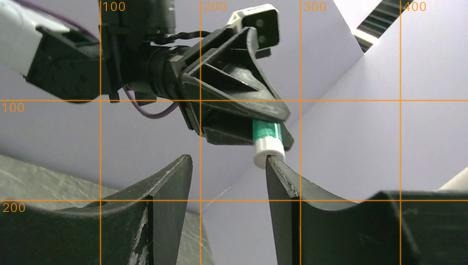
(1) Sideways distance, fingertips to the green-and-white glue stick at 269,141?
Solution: 2.5 centimetres right
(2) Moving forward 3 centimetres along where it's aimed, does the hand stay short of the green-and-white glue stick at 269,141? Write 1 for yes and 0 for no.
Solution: 0
